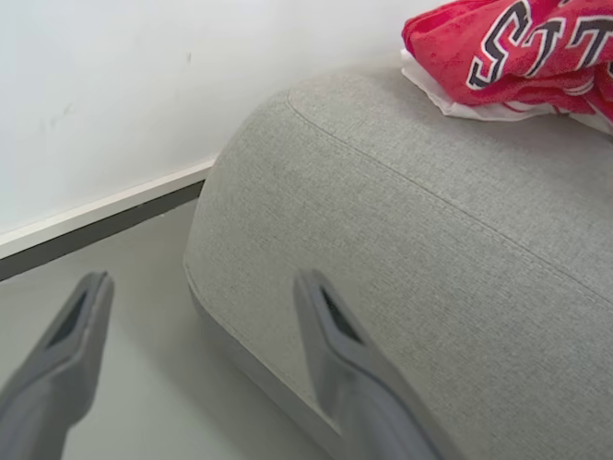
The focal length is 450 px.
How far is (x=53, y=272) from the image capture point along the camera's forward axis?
0.539 metres

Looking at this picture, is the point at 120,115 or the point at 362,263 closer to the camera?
the point at 362,263

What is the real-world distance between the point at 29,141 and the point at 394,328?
0.402 meters

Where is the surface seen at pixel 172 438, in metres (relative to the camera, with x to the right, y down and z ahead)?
(-0.136, 0.220, 0.445)

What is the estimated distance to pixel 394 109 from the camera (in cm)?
38.7

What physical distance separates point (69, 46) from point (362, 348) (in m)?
0.461

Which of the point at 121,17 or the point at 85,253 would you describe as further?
the point at 85,253

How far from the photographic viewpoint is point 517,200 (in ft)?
1.118

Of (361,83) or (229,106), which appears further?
(229,106)

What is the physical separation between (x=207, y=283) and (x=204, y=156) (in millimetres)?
346

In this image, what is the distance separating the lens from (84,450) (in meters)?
0.394

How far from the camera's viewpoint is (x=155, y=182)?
0.658 meters

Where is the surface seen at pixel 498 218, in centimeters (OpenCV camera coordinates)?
(12.3, -0.7, 33.3)

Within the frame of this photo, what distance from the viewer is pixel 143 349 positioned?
0.509 meters

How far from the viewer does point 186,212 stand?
0.732 metres

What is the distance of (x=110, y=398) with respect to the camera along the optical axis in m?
0.445

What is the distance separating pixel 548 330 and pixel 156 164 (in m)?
0.517

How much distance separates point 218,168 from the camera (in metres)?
0.414

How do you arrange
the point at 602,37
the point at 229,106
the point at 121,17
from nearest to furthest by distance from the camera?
the point at 602,37
the point at 121,17
the point at 229,106

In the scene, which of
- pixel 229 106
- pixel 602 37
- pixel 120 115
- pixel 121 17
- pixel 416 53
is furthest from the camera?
pixel 229 106

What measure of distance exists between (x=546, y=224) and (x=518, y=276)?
1.61 inches

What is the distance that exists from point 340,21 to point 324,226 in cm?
61.9

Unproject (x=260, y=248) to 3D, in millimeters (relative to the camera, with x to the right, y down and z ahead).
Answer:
(-39, 16, 391)
